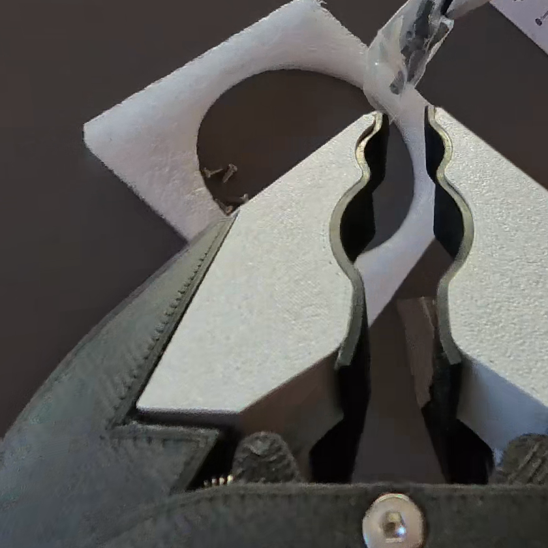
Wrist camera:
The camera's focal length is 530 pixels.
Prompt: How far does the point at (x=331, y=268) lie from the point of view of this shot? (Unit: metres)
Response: Approx. 0.086 metres.

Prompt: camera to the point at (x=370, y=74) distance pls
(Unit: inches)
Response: Approx. 7.4 inches.

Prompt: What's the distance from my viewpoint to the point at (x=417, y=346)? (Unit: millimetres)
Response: Approx. 201 millimetres.

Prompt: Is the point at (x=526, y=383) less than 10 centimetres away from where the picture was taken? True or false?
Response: True.

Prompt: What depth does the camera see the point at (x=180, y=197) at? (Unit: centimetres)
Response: Approx. 18.8 centimetres.

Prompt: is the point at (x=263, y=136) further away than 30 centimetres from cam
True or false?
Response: False.

